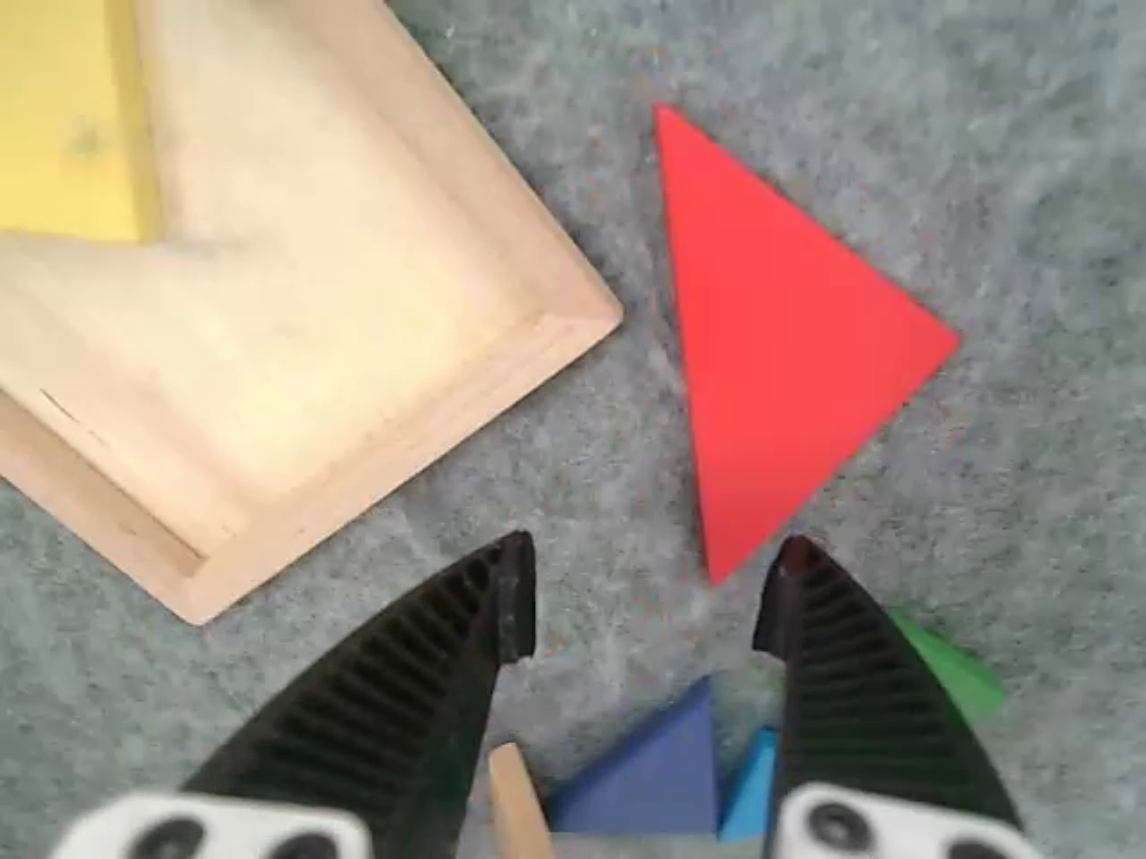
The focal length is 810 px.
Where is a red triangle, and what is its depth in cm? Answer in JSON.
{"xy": [779, 358], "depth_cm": 14.9}
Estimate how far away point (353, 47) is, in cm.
12.6
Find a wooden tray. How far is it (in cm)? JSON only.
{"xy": [486, 199], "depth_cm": 13.6}
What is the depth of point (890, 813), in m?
0.072
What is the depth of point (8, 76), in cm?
12.7
